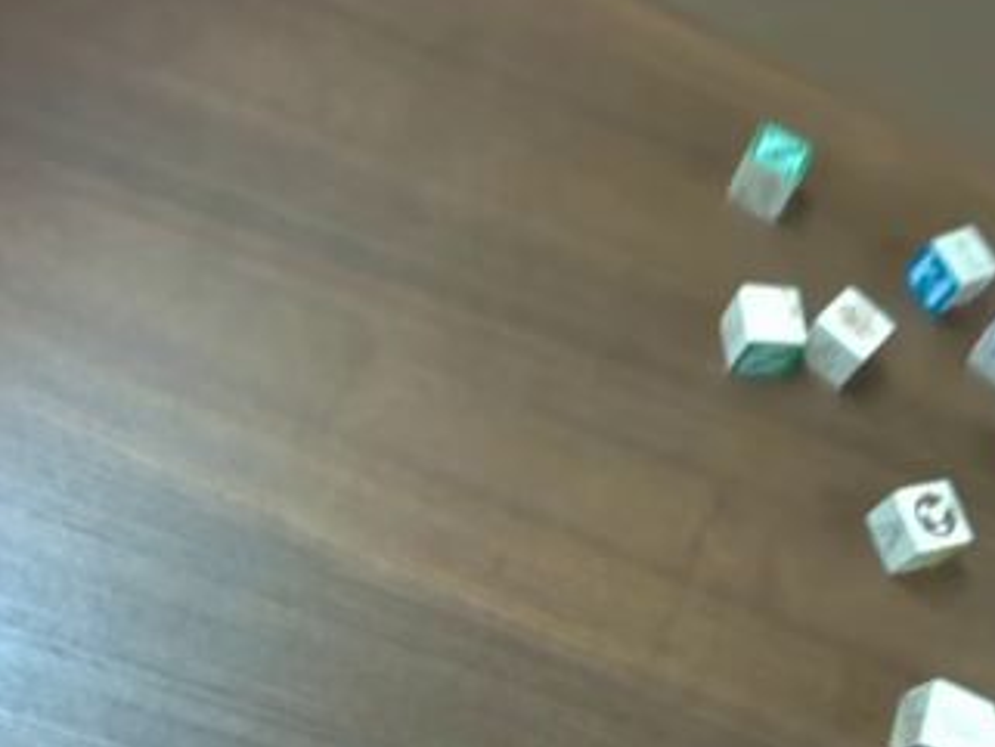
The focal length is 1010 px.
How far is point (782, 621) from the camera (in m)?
0.432
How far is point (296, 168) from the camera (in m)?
0.462
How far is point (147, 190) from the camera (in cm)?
43.8
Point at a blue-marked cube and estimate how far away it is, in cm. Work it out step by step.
Position in the image: (953, 271)
Edges: (911, 291), (989, 252)
Size in pixels = √((989 - 911)² + (291 - 252)²) = 87 px
True size ≈ 4.2 cm
Depth = focal length × true size / size in pixels = 1010 × 4.2 / 87 = 48.8 cm
